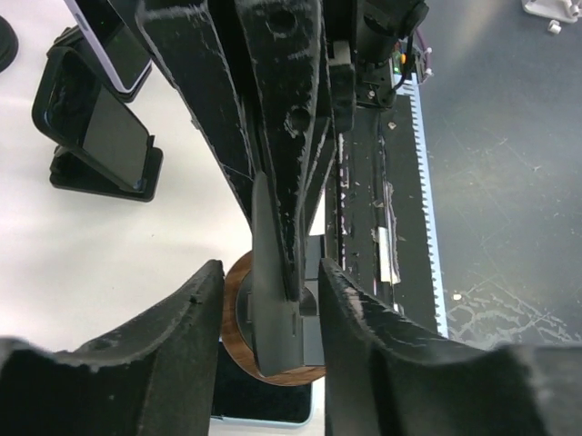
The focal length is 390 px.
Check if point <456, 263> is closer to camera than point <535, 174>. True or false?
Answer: true
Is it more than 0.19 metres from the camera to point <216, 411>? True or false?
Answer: true
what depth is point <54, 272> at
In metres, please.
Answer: 0.394 metres
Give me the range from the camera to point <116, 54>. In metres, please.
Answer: 0.431 metres
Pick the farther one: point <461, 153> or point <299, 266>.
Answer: point <461, 153>
